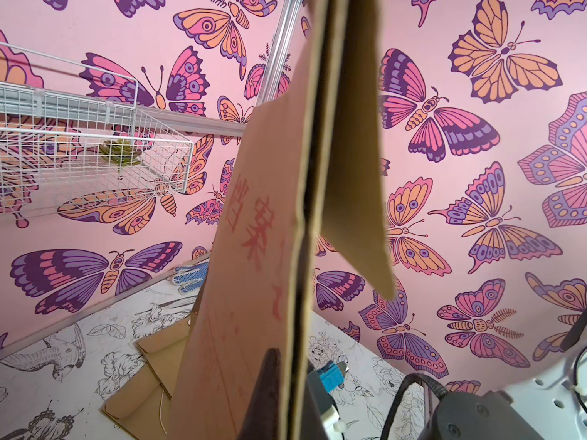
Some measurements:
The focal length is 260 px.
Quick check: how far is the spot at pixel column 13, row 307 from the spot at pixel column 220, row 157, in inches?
About 20.6 inches apart.
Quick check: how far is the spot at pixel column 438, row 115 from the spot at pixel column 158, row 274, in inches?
About 32.1 inches apart.
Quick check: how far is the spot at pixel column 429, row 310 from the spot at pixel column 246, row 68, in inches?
About 30.7 inches apart.
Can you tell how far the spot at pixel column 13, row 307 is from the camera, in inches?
That's 16.8 inches.
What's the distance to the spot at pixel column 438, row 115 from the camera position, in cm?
Around 62.4 centimetres.
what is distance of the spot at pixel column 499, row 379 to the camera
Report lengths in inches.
Roughly 26.8 inches from the viewpoint.
